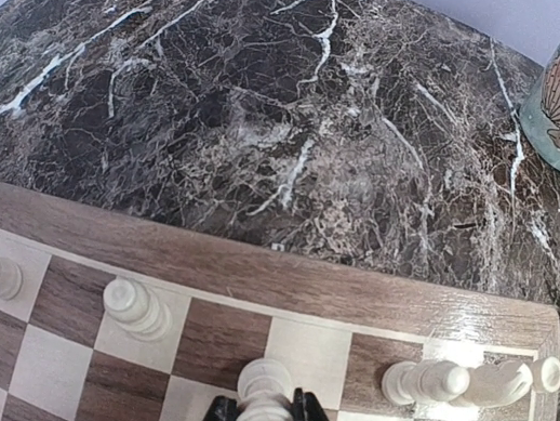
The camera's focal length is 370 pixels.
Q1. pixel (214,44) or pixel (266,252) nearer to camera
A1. pixel (266,252)

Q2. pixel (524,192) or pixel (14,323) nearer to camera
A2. pixel (14,323)

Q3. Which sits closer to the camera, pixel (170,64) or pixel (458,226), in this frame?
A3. pixel (458,226)

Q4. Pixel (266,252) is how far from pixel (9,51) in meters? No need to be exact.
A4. ~0.27 m

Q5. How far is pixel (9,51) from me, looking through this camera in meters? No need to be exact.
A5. ~0.23 m

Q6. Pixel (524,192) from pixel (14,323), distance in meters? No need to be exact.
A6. ~0.30 m

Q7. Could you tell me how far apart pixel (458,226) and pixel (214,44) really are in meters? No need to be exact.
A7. ~0.20 m

